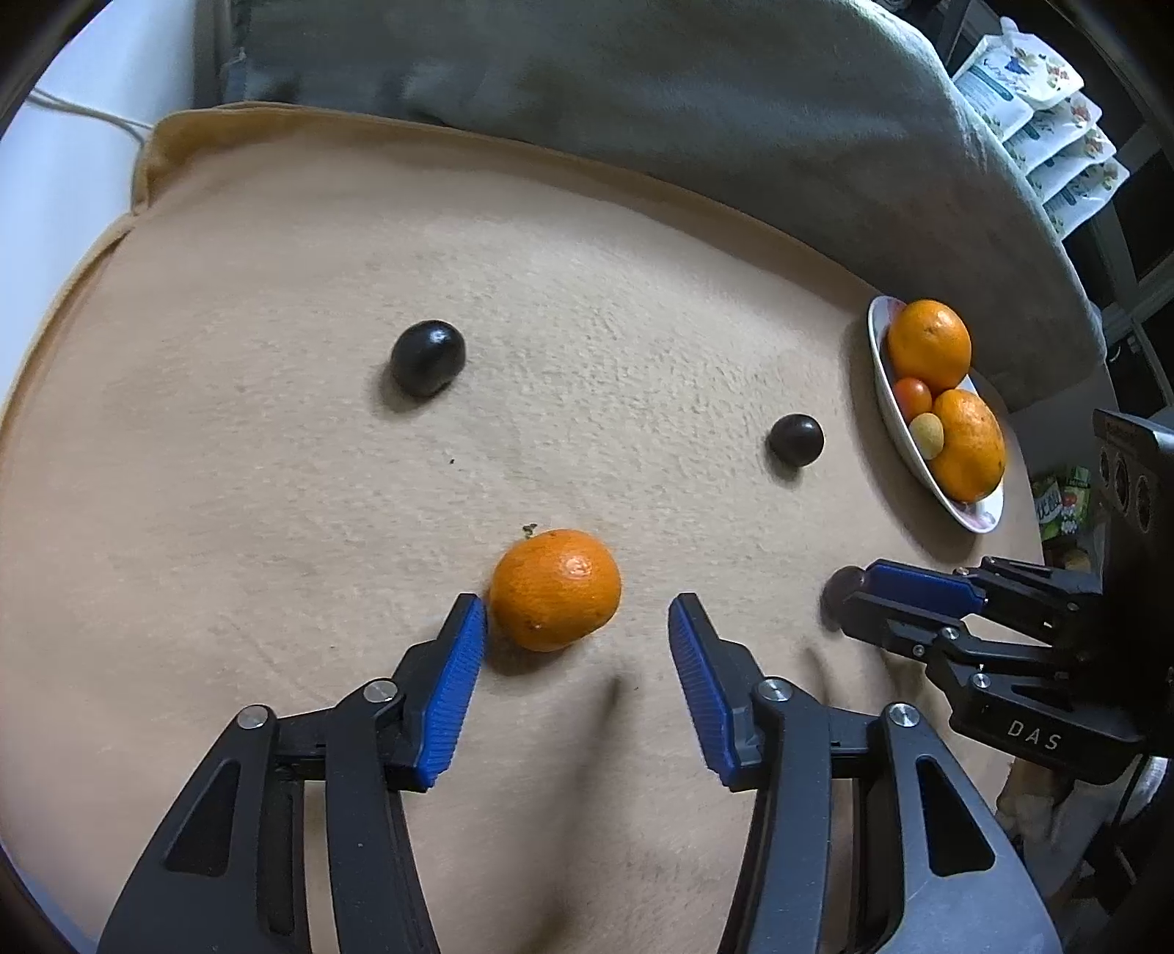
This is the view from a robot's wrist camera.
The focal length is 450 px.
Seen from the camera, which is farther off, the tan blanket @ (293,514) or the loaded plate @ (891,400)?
Of the tan blanket @ (293,514) and the loaded plate @ (891,400), the camera is farther from the loaded plate.
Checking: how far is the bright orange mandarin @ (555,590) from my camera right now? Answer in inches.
From where the picture was taken, the bright orange mandarin @ (555,590) is about 4.4 inches away.
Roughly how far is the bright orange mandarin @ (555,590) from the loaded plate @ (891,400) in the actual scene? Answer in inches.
Taking depth into account, the bright orange mandarin @ (555,590) and the loaded plate @ (891,400) are 8.2 inches apart.
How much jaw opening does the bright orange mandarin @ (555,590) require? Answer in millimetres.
The breadth of the bright orange mandarin @ (555,590) is about 36 millimetres.
